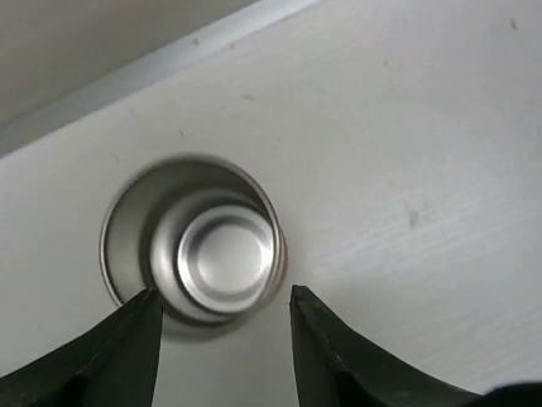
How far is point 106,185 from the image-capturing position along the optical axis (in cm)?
30.5

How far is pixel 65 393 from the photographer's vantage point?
0.235 feet

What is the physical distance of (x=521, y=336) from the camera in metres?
0.262

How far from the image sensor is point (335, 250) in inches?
11.05

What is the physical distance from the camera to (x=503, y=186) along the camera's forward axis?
278mm

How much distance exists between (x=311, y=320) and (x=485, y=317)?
0.188 metres

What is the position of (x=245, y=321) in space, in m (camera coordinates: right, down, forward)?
(-0.014, 0.067, 0.278)

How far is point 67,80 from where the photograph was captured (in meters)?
0.297

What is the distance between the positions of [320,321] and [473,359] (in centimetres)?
18.7

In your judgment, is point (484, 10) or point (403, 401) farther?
point (484, 10)

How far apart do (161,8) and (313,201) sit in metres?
0.135

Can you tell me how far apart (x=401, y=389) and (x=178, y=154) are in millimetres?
248

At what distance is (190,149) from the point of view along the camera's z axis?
11.90 inches

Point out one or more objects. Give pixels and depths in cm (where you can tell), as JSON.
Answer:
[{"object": "rail", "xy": [215, 34], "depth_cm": 31.1}, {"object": "cup", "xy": [191, 243]}]

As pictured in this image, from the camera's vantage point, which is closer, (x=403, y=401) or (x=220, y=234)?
(x=403, y=401)

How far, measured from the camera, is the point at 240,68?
308 mm

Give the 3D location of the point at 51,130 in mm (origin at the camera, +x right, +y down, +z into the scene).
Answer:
(-142, -47, 317)

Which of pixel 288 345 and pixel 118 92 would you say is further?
pixel 118 92
